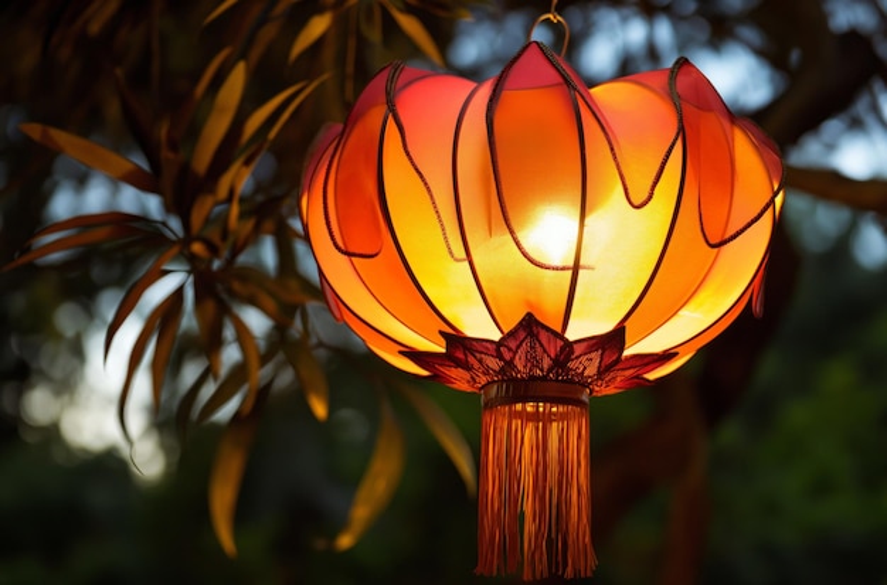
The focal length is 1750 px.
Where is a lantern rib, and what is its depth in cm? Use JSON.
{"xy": [678, 201], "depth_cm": 113.0}
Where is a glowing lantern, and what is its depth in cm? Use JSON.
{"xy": [540, 259], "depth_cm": 111.4}
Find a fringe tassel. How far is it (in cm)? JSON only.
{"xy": [534, 480], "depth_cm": 120.6}
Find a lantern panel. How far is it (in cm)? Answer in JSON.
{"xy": [431, 203], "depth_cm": 113.6}
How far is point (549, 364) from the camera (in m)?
1.188
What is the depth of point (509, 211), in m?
1.106
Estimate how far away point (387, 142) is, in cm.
116.8
